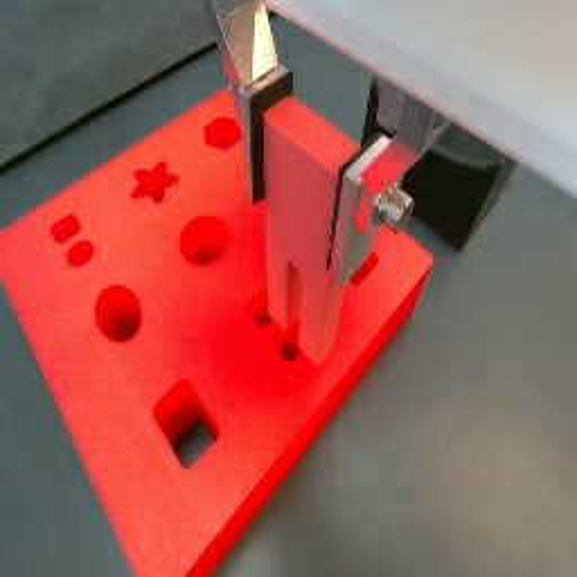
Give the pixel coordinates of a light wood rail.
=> not in frame
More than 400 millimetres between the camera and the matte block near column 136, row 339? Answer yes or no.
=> no
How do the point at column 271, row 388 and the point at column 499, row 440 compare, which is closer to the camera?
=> the point at column 271, row 388
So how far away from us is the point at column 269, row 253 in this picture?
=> 168 millimetres
